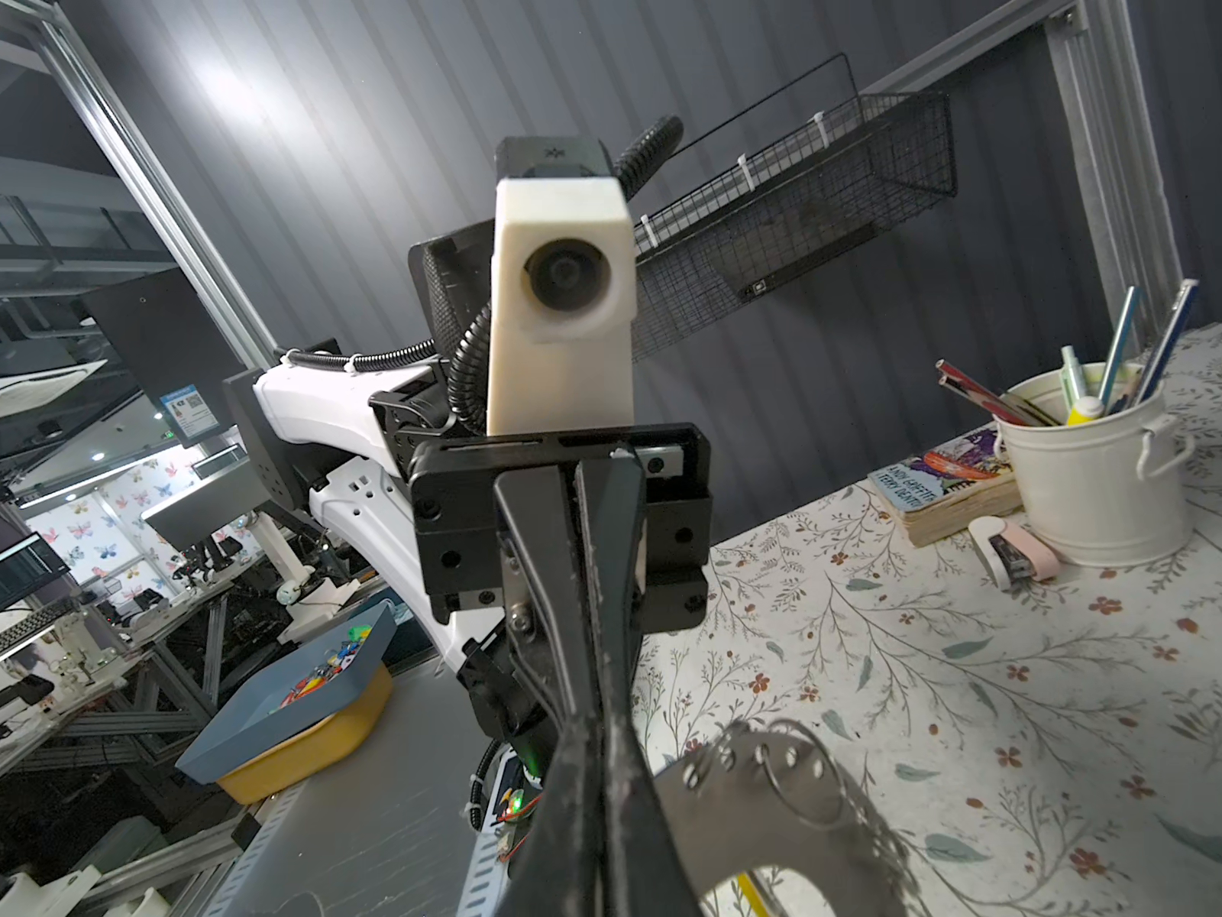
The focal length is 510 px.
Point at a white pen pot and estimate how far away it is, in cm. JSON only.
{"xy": [1099, 469], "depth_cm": 35.5}
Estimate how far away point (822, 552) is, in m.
0.560
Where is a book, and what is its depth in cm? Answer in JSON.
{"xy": [946, 485], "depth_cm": 50.4}
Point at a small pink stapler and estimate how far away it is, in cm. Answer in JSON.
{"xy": [1013, 552], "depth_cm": 40.6}
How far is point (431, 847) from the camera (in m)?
0.480
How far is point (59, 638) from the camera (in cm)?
230.2
